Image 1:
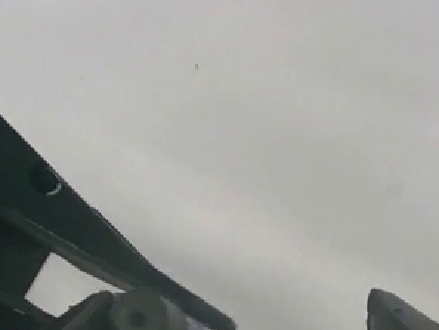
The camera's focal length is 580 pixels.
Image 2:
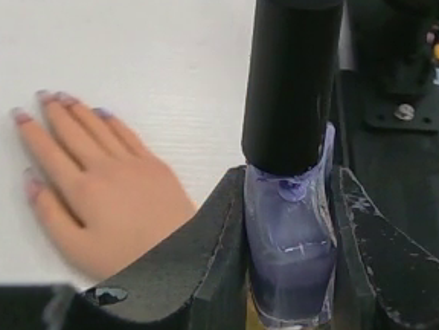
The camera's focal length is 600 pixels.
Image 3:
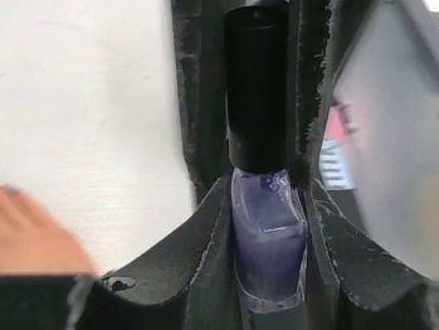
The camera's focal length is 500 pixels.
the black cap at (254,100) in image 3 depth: 10.1 cm
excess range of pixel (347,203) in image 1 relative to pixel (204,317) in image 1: 26.8 cm
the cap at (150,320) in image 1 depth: 15.5 cm
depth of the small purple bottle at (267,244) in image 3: 11.0 cm
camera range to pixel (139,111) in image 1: 57.5 cm
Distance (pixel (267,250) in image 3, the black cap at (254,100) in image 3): 3.4 cm
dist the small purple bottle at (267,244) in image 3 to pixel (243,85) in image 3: 3.6 cm
